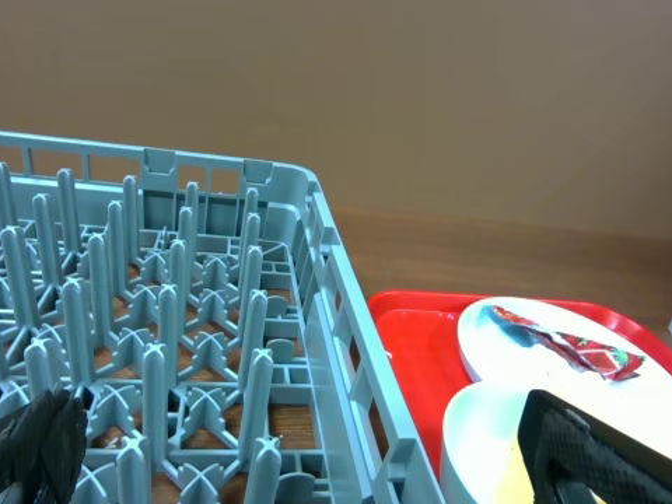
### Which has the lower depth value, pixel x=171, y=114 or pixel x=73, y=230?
pixel x=73, y=230

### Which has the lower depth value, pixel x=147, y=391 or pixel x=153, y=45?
pixel x=147, y=391

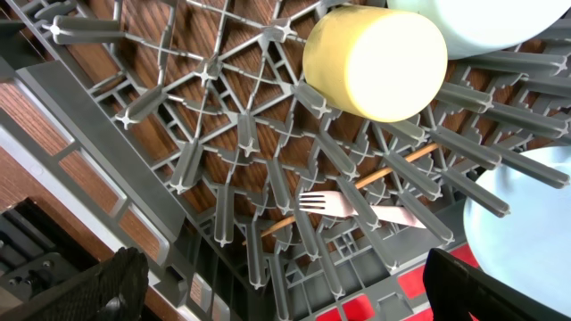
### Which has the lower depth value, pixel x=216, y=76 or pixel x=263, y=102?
pixel x=216, y=76

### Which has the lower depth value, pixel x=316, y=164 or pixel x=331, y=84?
pixel x=331, y=84

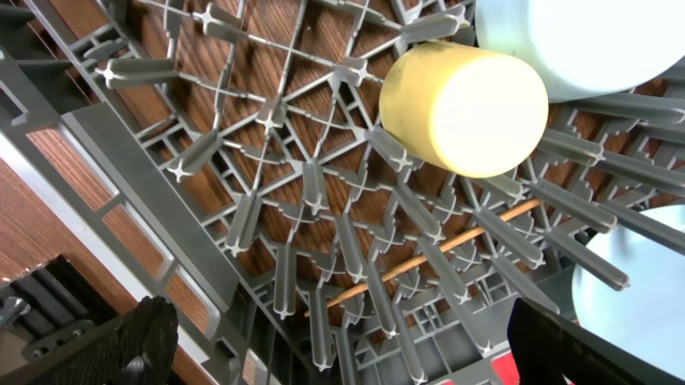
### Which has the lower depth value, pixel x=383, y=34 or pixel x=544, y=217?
pixel x=383, y=34

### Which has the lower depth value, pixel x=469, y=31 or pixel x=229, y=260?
pixel x=469, y=31

